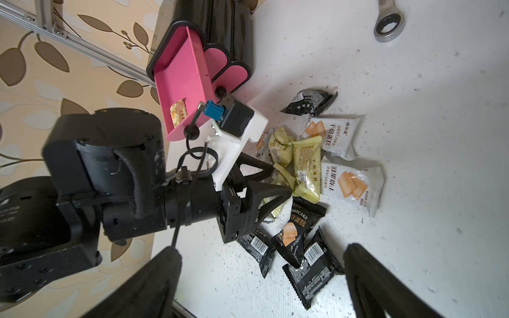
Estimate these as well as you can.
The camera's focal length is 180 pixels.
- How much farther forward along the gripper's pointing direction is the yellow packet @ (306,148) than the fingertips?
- The yellow packet @ (306,148): 0.169 meters.
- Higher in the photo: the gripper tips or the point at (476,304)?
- The gripper tips are higher in the photo.
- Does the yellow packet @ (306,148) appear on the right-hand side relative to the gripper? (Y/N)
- Y.
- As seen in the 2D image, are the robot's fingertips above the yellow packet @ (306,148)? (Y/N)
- N.
